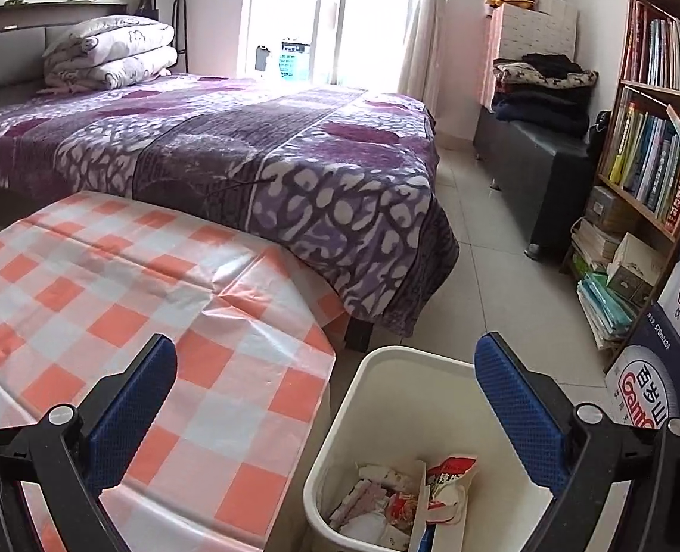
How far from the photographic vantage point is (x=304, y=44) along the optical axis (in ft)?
7.70

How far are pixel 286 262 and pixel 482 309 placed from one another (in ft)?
1.89

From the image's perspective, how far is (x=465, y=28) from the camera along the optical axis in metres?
1.91

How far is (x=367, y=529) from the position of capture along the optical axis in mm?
408

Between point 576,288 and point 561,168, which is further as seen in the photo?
point 576,288

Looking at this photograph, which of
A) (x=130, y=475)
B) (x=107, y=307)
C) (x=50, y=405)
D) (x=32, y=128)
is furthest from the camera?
(x=32, y=128)

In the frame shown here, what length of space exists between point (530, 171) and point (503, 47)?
2.949 ft

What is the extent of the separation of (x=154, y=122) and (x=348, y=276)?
0.59m

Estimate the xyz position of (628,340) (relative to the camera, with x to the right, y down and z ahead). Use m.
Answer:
(0.658, 0.168, 0.641)

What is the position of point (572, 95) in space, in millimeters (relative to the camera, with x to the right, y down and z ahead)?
(1143, -834, 1359)

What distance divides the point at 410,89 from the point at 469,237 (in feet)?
4.52

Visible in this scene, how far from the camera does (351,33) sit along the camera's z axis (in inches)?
85.86

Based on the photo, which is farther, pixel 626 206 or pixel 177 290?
pixel 626 206

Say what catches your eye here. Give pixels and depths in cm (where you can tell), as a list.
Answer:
- purple cover [239,134]: 68.4 cm
- bookshelf [668,134]
- table [90,289]: 38.6 cm
- white trash bin [388,387]: 39.7 cm

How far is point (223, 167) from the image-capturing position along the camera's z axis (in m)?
0.58

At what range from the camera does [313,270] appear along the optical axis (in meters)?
0.62

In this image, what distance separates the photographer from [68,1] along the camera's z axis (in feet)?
4.02

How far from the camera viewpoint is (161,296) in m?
0.40
